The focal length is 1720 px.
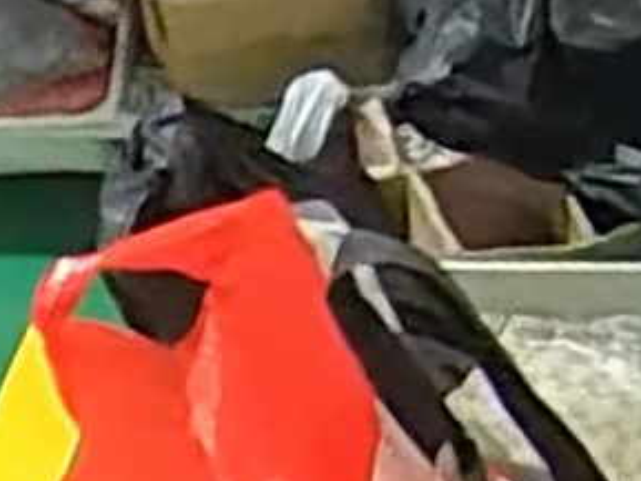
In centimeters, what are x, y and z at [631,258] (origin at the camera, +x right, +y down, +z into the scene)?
(24.6, 1.4, 135.1)

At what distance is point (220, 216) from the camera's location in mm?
810

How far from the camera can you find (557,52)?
4.512ft

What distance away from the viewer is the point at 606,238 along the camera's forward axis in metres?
1.38

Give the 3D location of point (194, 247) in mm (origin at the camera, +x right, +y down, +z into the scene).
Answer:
(-59, 3, 812)

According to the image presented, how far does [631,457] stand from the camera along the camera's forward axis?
104.1cm

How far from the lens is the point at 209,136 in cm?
105.3

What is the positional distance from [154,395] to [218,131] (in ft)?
0.84

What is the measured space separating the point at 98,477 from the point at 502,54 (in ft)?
2.13

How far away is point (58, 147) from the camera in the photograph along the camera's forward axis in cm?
179.5

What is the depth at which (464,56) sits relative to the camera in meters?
1.42

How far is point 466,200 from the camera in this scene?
1472 millimetres

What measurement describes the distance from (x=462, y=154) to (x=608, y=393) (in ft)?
1.76

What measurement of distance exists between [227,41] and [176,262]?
91.1 cm

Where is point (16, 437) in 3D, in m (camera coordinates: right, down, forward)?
(-0.272, 0.178, 1.576)

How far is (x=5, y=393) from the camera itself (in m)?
1.62

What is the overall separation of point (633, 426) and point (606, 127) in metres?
0.41
